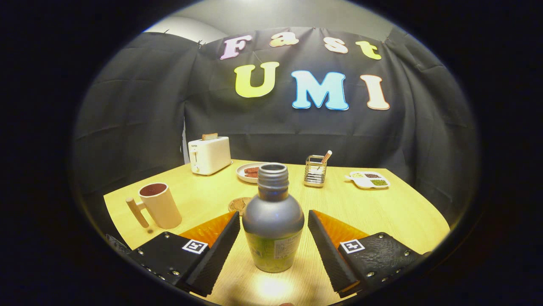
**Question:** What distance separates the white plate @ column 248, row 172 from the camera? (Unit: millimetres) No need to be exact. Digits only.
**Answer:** 576

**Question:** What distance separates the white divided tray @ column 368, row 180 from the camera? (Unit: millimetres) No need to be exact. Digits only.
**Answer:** 433

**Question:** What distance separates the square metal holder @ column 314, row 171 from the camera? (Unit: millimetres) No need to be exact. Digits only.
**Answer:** 482

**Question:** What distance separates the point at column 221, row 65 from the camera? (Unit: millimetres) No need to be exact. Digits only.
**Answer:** 841

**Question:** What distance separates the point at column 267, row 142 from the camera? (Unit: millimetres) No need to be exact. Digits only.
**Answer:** 864

